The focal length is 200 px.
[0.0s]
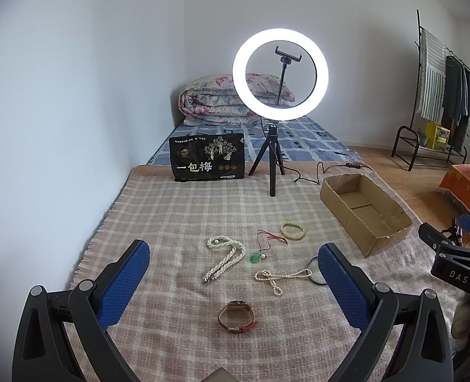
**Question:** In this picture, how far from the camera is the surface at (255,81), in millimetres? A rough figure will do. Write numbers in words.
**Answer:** One thousand one hundred sixteen millimetres

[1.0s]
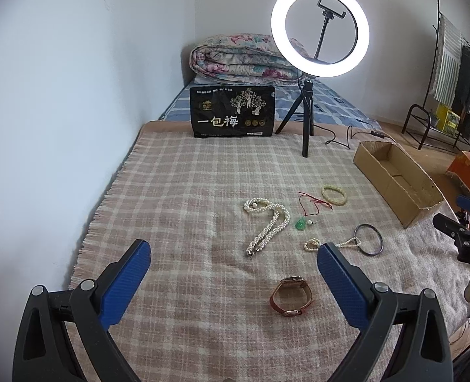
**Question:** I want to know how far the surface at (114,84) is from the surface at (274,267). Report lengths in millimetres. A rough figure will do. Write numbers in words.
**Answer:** Five hundred twenty-five millimetres

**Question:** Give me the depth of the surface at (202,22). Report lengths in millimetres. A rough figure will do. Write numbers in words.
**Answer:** One thousand one hundred forty-two millimetres

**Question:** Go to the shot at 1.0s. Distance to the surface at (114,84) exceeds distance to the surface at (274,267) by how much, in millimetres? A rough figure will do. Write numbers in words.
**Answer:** Ninety-seven millimetres

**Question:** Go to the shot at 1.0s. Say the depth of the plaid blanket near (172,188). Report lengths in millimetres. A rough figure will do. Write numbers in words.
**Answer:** Four hundred one millimetres

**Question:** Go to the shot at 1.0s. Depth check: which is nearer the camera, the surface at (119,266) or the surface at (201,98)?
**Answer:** The surface at (119,266)

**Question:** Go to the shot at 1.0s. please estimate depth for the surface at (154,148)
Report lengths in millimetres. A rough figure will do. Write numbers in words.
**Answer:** Five hundred fifteen millimetres

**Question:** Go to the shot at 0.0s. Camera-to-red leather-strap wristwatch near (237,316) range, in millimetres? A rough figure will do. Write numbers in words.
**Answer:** Two hundred ninety-five millimetres

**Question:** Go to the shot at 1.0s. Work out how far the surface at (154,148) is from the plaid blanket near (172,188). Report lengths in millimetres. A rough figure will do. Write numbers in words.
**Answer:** One hundred eighty-two millimetres

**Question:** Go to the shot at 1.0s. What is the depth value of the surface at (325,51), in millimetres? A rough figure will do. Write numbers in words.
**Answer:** One thousand two hundred ninety-seven millimetres

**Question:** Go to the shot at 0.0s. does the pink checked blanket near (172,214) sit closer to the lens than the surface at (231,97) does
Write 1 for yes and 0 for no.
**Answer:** 1

